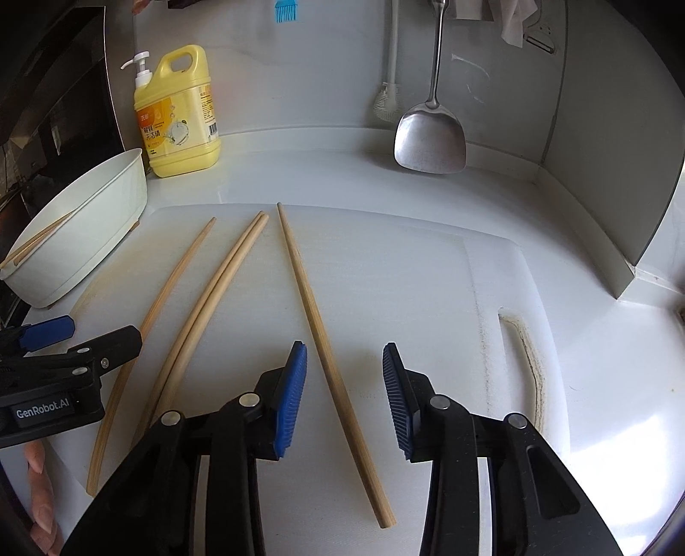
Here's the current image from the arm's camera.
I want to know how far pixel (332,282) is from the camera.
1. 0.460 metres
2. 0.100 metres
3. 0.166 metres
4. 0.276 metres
3.
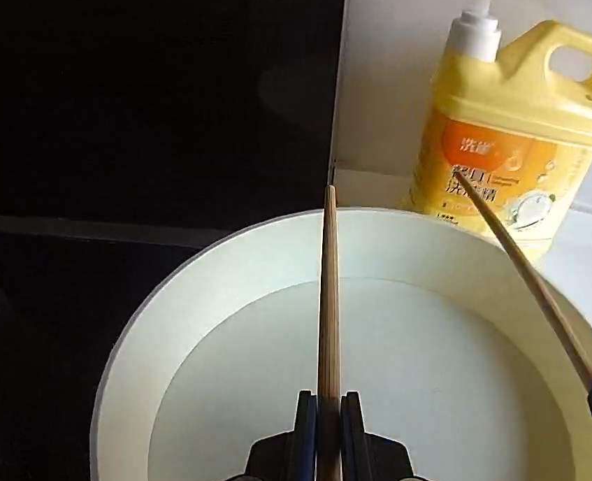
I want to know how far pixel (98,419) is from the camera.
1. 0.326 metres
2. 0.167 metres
2.
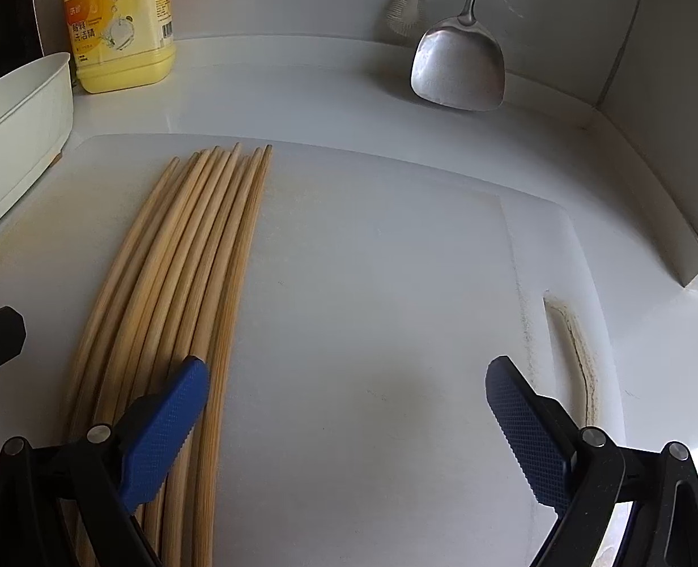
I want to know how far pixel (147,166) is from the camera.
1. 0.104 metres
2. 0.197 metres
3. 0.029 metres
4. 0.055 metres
2.
